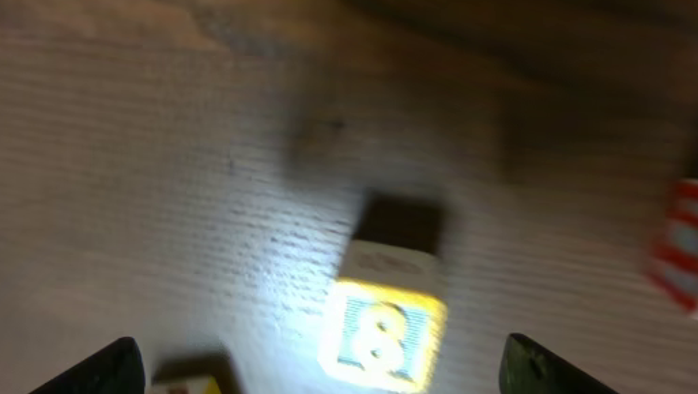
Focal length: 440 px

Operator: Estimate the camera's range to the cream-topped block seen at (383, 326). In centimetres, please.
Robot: 11.6cm
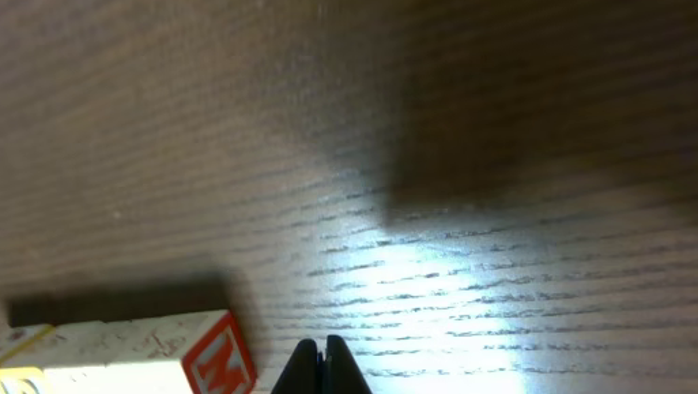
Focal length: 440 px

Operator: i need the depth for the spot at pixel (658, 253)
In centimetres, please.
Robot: 10.8cm
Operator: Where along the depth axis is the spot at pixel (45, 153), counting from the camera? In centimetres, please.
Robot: 14.9cm
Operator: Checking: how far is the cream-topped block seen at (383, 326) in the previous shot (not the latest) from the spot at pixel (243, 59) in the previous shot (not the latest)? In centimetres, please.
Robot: 8.9cm
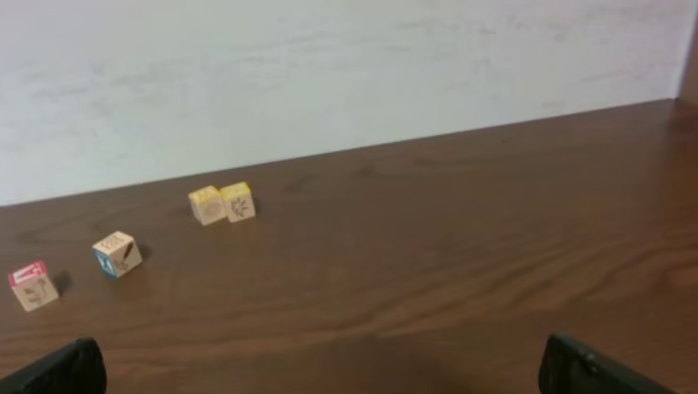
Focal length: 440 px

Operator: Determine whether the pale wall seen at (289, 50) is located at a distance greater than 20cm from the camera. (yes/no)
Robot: yes
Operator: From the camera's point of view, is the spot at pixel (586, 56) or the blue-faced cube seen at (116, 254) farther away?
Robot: the spot at pixel (586, 56)
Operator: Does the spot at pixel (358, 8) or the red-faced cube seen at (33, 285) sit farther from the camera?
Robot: the spot at pixel (358, 8)
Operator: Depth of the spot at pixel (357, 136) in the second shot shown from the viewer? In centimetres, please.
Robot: 11.9cm
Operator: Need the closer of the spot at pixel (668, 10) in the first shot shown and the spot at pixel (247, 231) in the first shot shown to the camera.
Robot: the spot at pixel (668, 10) in the first shot shown
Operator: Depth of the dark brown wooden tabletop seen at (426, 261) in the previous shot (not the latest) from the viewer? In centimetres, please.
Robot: 12.3cm
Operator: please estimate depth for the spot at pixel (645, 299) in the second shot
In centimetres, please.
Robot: 11.1cm
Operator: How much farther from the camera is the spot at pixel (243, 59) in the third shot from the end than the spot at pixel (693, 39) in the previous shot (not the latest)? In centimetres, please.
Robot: 3.9cm
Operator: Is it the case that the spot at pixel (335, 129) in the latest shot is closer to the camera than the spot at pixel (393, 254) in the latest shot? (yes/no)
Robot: no
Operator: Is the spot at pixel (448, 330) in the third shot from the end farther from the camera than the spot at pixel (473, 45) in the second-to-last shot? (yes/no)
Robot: yes
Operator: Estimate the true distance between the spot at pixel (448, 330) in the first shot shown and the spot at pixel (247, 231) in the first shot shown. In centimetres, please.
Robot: 7.5cm
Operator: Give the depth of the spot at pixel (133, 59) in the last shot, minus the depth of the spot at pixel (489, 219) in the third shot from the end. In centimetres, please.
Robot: 37.7cm
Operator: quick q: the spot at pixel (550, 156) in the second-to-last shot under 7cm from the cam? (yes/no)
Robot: no
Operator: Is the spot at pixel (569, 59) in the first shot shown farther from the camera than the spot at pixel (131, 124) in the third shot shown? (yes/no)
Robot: no
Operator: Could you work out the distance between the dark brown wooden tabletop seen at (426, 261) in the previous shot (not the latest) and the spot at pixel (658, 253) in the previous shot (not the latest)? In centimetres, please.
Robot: 5.3cm
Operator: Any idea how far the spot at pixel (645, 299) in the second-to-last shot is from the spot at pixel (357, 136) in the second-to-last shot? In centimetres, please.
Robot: 8.1cm
